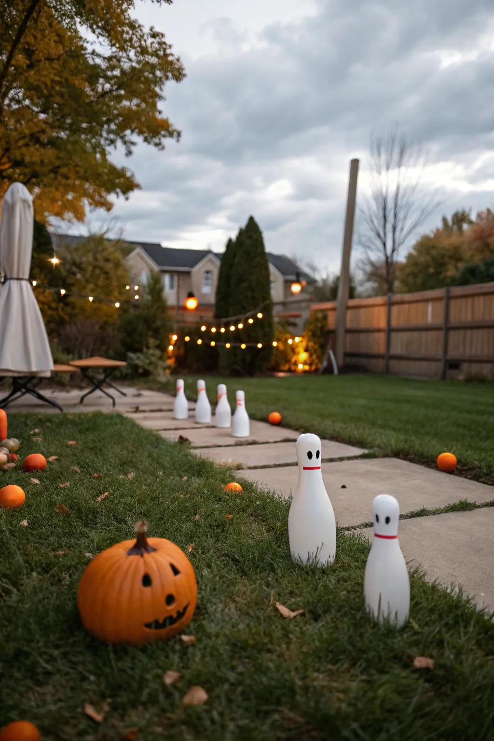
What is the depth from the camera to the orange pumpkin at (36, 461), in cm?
351.6
